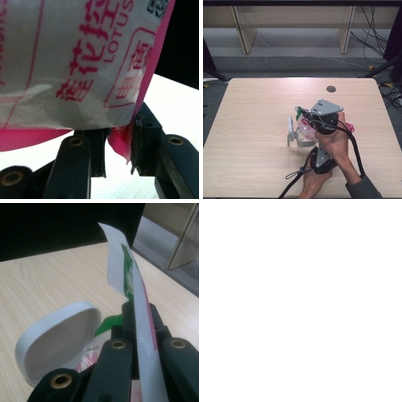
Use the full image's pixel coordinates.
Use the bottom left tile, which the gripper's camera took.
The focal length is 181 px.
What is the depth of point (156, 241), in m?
2.22
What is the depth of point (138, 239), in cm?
218.0
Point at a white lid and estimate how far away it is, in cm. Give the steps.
Position in the image: (56, 341)
Edges: (18, 365), (100, 315)
Size in the image = sqrt((100 - 18)**2 + (365 - 315)**2) = 96 px
True size ~ 7.2 cm
Depth = focal length * true size / size in the image = 181 * 7.2 / 96 = 13.6 cm
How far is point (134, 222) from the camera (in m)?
1.25
